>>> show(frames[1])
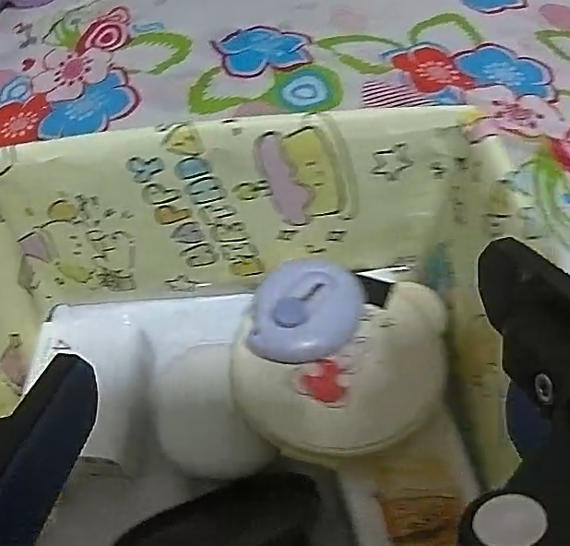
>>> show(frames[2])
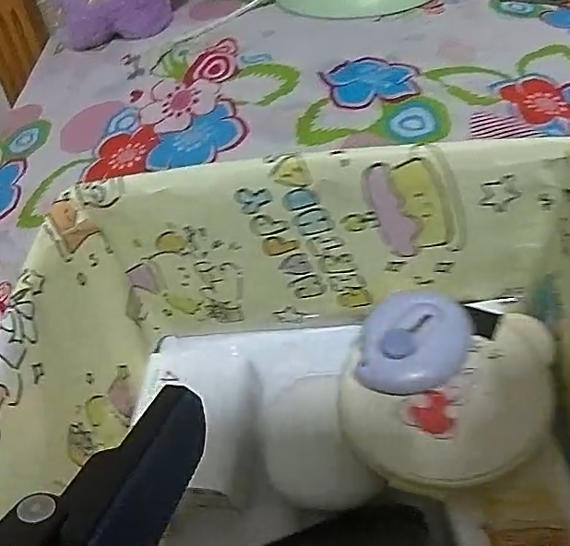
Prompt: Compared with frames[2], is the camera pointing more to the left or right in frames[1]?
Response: Right

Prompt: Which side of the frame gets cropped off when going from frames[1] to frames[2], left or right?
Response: Right

